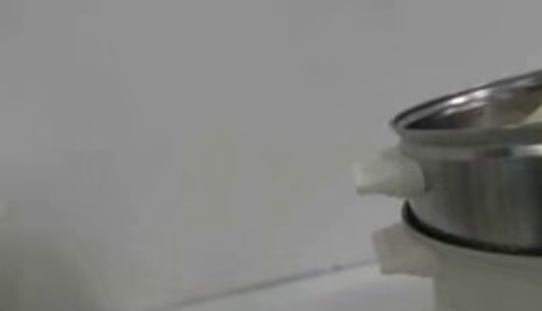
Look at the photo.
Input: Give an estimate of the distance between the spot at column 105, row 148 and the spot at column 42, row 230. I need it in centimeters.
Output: Looks like 14.7cm.
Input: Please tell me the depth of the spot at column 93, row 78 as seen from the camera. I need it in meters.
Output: Its depth is about 0.709m.
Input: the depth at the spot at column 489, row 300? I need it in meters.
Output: About 0.324m from the camera.
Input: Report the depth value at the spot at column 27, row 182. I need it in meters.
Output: Depth: 0.732m.
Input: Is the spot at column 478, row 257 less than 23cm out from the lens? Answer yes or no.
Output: No.
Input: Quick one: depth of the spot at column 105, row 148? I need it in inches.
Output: Close to 28.4in.
